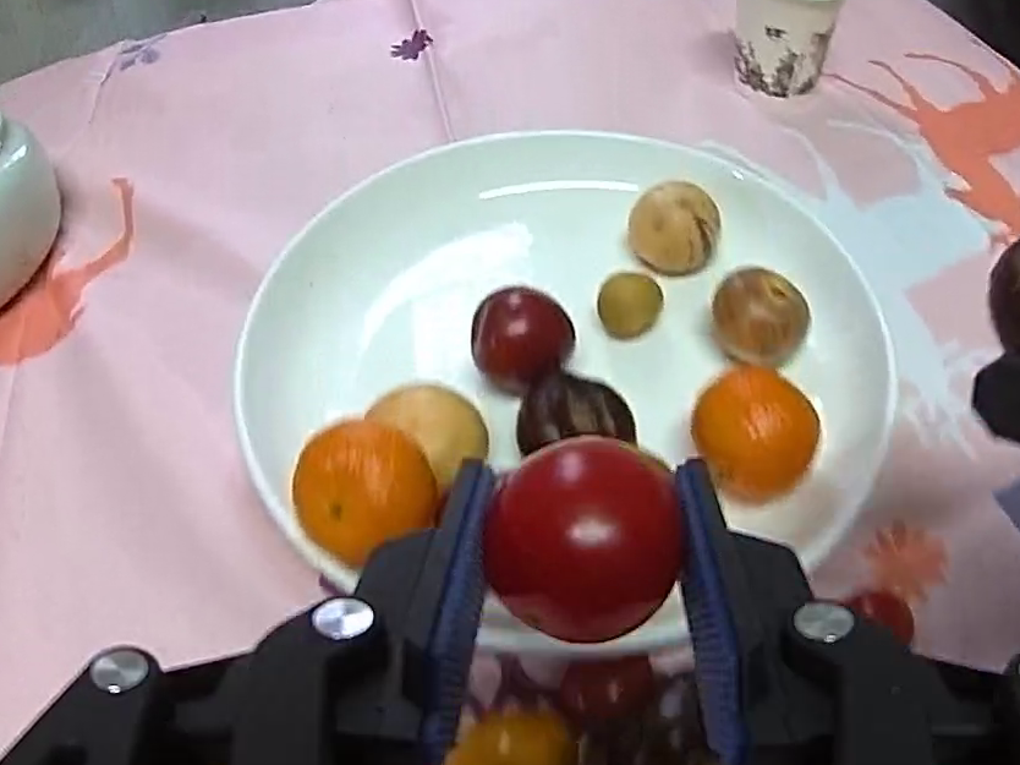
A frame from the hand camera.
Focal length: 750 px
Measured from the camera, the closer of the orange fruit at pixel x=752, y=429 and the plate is the orange fruit.
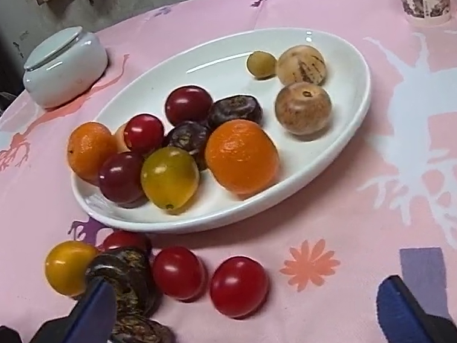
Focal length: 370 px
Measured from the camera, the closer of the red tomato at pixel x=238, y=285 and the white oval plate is the red tomato.
